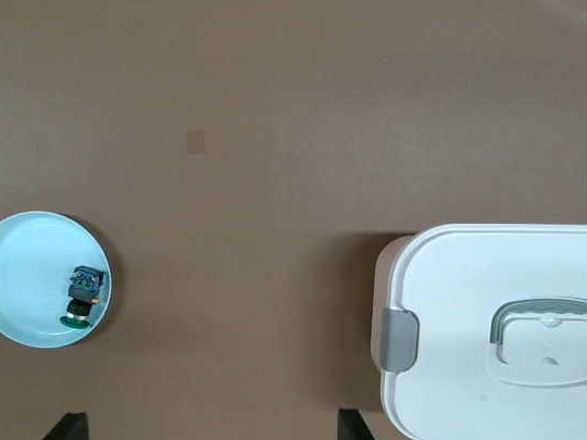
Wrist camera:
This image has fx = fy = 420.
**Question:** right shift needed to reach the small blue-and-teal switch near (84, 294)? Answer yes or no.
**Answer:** no

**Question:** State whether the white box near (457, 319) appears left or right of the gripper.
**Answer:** It's right for the white box near (457, 319).

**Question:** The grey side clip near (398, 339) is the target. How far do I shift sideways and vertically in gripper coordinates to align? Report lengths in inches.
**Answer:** The gripper should go 6.6 in right and 1.7 in down.

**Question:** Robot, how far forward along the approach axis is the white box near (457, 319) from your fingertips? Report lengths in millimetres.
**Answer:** Approximately 261 mm.

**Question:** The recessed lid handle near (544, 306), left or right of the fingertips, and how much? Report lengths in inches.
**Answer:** 12.6 in right.

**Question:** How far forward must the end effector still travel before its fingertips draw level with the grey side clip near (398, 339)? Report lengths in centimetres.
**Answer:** About 25.8 cm along the axis.

